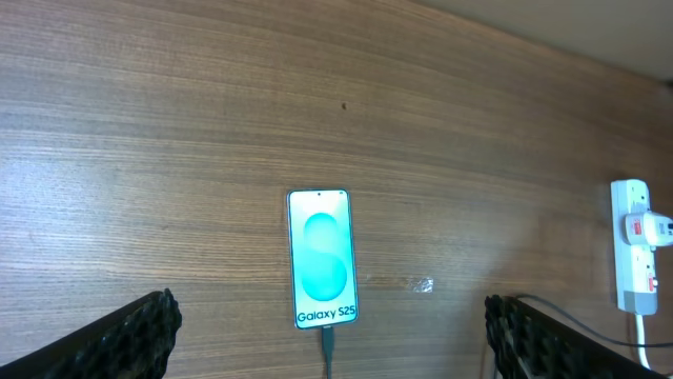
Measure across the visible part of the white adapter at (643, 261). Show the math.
Real size ≈ 20.6 cm
Edge pixels: (640, 180), (646, 314)
Apparent size = √((646 − 640)² + (314 − 180)²) = 134 px
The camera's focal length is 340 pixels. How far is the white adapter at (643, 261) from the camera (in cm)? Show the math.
Distance = focal length × real size / apparent size = 340 × 20.6 / 134 = 52.3 cm
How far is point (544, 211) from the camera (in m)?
0.496
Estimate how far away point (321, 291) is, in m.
0.363
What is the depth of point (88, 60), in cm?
32.9
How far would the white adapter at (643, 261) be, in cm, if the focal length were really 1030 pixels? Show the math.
Distance = focal length × real size / apparent size = 1030 × 20.6 / 134 = 158.3 cm
